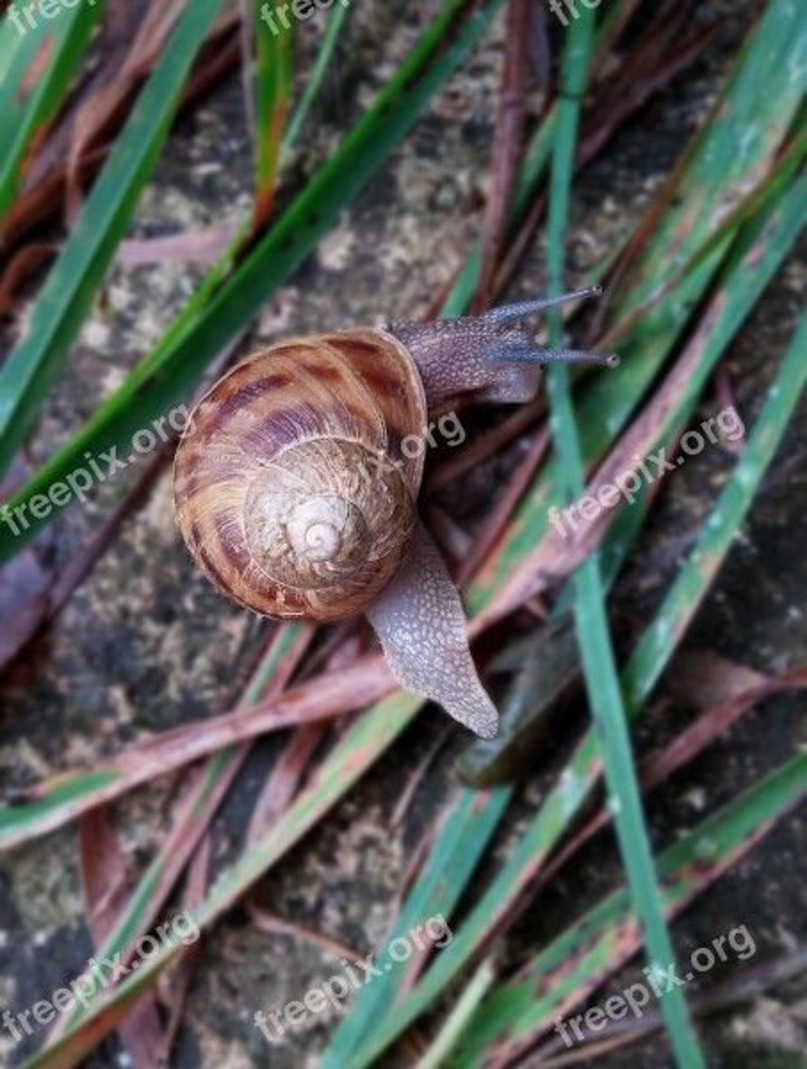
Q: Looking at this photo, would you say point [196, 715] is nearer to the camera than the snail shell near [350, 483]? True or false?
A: false
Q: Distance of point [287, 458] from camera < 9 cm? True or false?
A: false
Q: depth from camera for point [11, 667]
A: 23.0 cm
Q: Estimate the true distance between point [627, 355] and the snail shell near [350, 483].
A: 6.1 cm
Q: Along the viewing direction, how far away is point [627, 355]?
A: 22.3 cm
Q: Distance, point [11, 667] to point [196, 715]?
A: 2.5 cm
